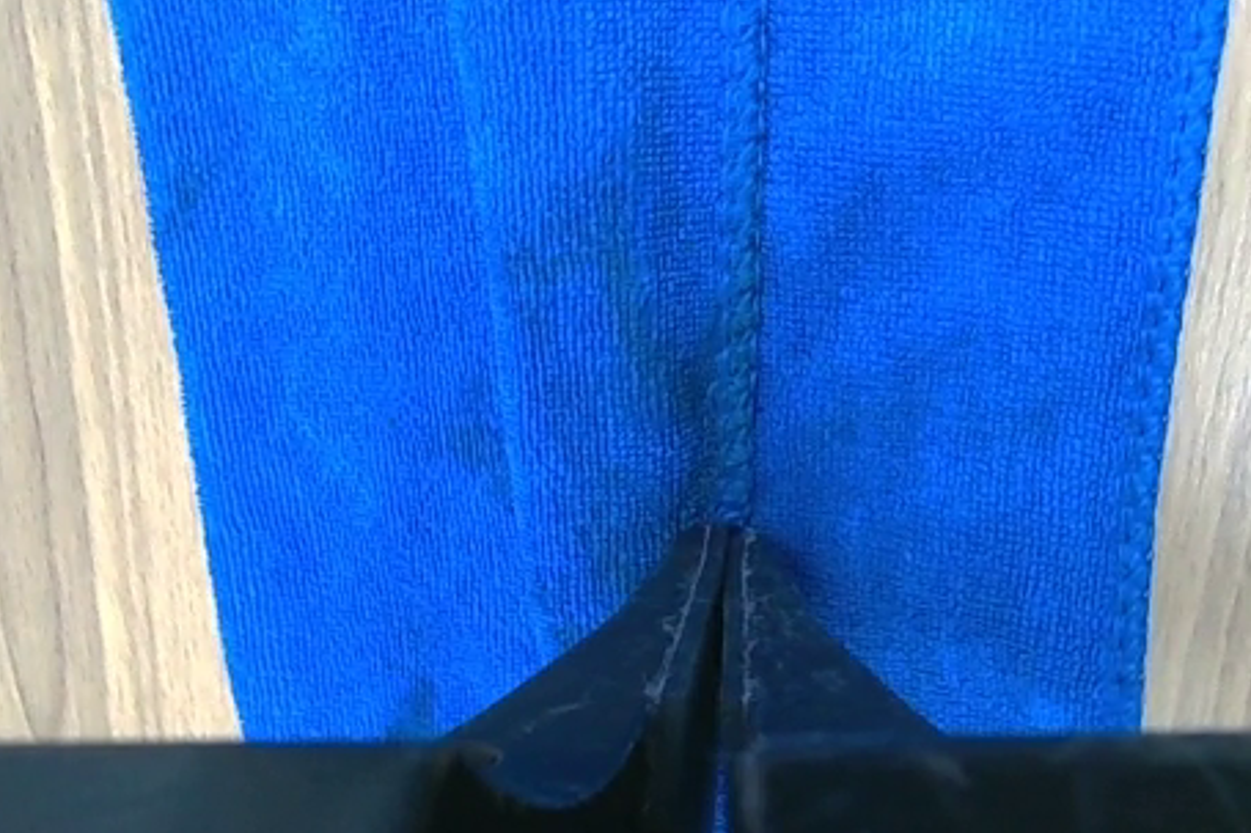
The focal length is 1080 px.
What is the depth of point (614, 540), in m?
0.153
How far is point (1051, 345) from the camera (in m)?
0.134
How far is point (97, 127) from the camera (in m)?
0.155
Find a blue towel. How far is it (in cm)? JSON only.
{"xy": [655, 144], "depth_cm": 13.5}
